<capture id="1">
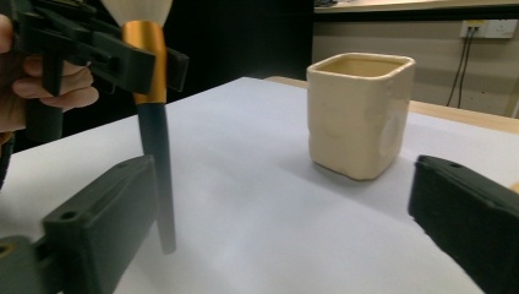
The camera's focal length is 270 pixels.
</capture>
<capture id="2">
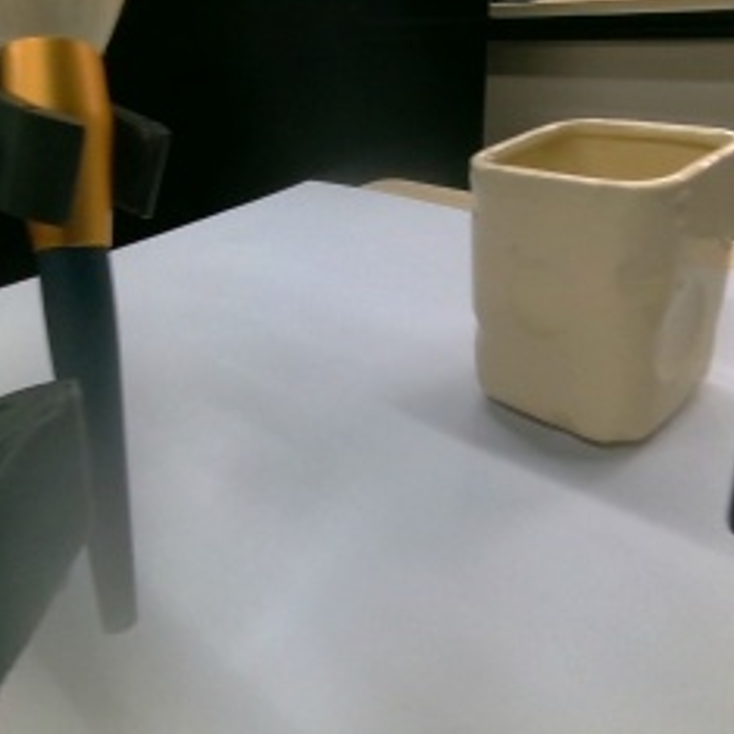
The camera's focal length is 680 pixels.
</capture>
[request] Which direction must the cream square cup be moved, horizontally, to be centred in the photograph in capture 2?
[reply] left
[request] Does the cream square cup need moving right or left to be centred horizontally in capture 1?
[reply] left
